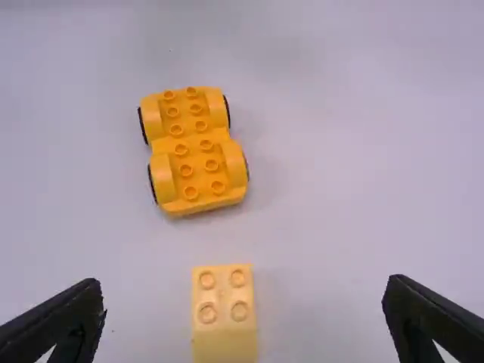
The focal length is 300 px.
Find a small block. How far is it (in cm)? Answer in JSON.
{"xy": [225, 310], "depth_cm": 14.5}
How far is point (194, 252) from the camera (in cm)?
18.0
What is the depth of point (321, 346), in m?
0.159
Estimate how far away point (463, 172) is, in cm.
22.3
